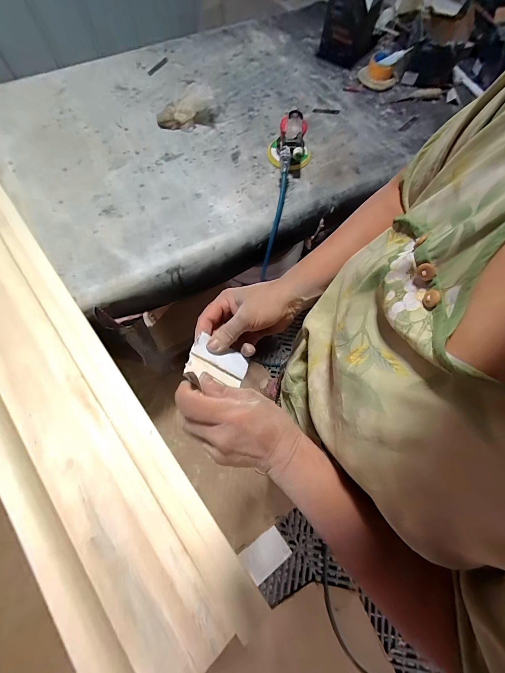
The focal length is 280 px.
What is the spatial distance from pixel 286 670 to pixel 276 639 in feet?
0.24

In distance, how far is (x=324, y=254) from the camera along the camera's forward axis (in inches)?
12.71

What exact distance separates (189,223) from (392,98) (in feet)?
2.54

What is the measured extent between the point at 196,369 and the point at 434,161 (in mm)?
305

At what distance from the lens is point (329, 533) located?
0.24 meters

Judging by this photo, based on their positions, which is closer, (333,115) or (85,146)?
(85,146)

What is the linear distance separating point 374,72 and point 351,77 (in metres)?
0.07

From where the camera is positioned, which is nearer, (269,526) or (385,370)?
(385,370)

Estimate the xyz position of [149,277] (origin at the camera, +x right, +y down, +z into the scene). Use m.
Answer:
(-0.220, -0.126, 0.588)

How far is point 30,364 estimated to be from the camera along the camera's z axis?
330 millimetres

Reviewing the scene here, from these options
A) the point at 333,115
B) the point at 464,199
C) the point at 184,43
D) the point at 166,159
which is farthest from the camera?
the point at 184,43

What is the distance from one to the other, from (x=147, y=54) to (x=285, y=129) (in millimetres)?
643

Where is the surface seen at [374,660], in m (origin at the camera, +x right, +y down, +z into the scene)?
(0.389, 1.033, 0.882)

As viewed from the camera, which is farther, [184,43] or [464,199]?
[184,43]

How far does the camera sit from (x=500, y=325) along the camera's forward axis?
0.491 ft

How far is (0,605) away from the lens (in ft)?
2.87

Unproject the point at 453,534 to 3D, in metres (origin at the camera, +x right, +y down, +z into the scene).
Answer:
(0.122, 0.120, 0.168)

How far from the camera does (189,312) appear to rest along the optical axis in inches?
41.23

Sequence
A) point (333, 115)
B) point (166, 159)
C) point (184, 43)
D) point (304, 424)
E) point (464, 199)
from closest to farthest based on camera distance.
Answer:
point (464, 199), point (304, 424), point (166, 159), point (333, 115), point (184, 43)

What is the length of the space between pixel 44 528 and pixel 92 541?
1.88 inches

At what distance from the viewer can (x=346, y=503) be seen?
0.796 feet

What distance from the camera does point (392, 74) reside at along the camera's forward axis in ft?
2.80

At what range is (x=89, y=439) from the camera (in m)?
0.30
